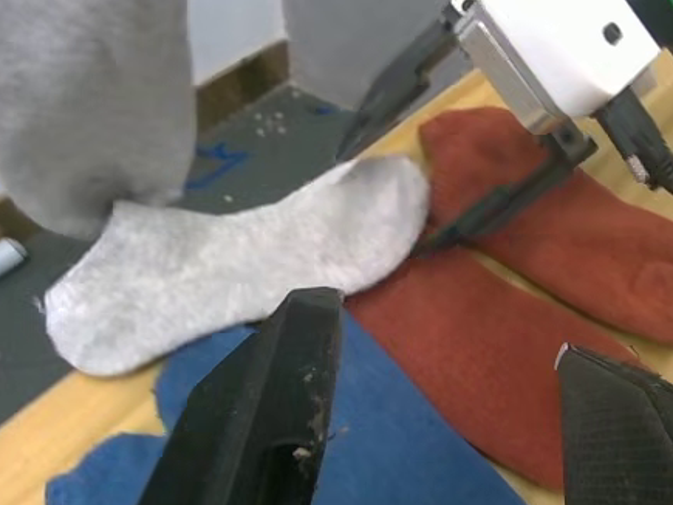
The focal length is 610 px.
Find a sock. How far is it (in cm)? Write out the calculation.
Location: (170, 276)
Endpoints: (46, 314), (424, 181)
Span in pixels = √((424 − 46)² + (314 − 181)²) = 401 px
Actual span ≈ 17.3 cm
Depth = focal length × actual span ÷ span in pixels = 610 × 17.3 ÷ 401 = 26.3 cm
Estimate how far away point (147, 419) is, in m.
0.234
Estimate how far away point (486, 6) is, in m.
0.171
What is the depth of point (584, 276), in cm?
28.0
